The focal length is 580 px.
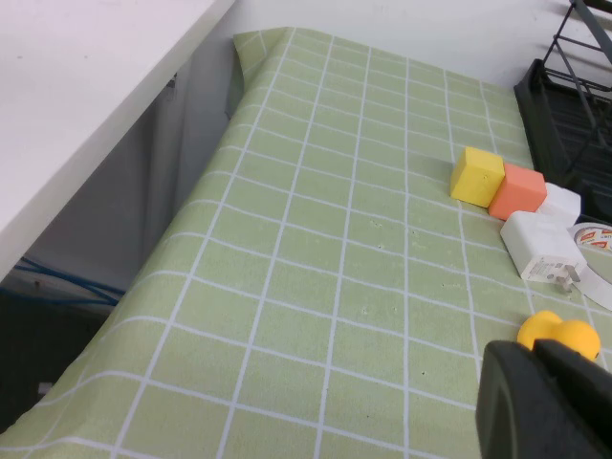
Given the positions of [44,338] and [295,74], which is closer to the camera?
[295,74]

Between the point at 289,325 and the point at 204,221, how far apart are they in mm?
106

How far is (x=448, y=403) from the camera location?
1.126 ft

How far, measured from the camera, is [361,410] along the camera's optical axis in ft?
1.07

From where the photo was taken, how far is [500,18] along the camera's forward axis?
0.71 m

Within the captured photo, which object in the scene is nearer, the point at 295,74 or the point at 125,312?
the point at 125,312

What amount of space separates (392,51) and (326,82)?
16.9 centimetres

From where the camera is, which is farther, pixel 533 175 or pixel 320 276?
pixel 533 175

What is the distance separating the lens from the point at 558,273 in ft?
1.46

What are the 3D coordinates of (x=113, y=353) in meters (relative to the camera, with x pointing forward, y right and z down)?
(0.324, -0.105, 0.065)

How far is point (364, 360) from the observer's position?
0.35 meters

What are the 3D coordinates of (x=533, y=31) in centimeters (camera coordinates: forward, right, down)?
(71.0, 28.1, -25.2)

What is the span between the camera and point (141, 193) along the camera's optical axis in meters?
0.94

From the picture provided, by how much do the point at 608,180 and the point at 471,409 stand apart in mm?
331

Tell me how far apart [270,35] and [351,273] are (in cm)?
44.1

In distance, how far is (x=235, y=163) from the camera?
473 mm

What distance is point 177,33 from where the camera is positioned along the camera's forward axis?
2.084 ft

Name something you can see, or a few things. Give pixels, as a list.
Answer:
- yellow rubber duck (559,336)
